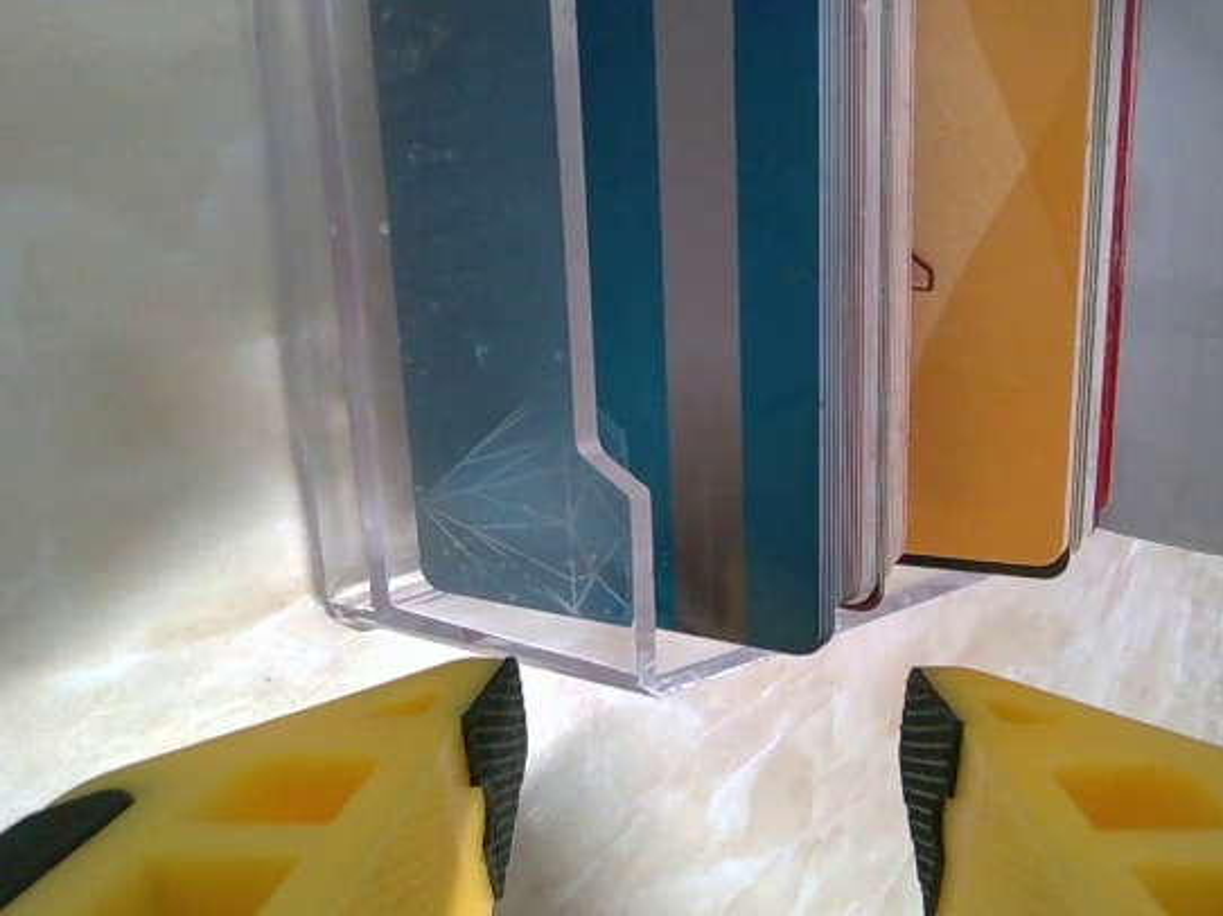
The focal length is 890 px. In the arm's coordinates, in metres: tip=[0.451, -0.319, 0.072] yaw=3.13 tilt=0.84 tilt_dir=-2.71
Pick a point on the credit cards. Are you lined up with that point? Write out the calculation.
Credit cards: pixel (993, 240)
Where the gripper would land, going straight down: (634, 666)
Error right in the image ≈ 0.037 m
Error up in the image ≈ 0.049 m
Image right, in the arm's axes = (cos(yaw), sin(yaw)) = (cos(3.13), sin(3.13)) = (-1.000, 0.012)
Image up, in the arm's axes = (-sin(yaw), cos(yaw)) = (-0.012, -1.000)
Move = error right · image right + error up · image up = 0.037 · (-1.000, 0.012) + 0.049 · (-0.012, -1.000) = (-0.038, -0.049) m
Goal = tip + move = (0.451, -0.319) + (-0.038, -0.049) = (0.413, -0.368) m
Length of the move = √((-0.038)² + (-0.049)²) = 0.062 m
Lined up (within 0.02 m)? 0.062 ≥ 0.02, so no
